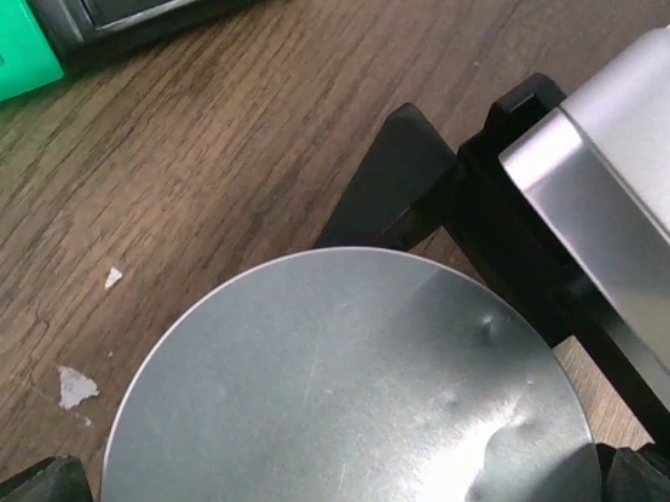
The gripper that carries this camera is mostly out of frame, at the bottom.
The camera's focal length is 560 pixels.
(1) How far forward must the end effector still travel before its fingertips come level with the round silver metal lid?
Solution: approximately 0.6 centimeters
